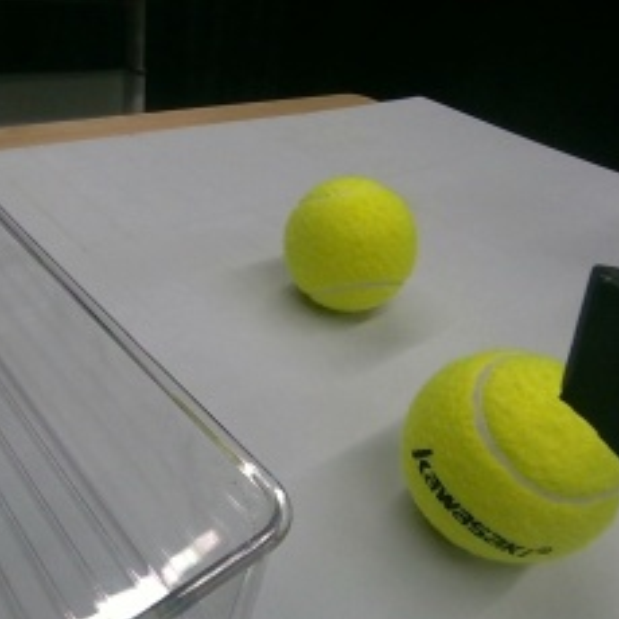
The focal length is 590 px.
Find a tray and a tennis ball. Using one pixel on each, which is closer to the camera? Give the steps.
Tray: at (98, 523), depth ≈ 18.4 cm
Tennis ball: at (515, 472), depth ≈ 15.8 cm
Depths: 15.8 < 18.4
Answer: tennis ball
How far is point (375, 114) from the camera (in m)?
0.628
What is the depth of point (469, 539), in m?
0.172
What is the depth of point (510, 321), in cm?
31.7
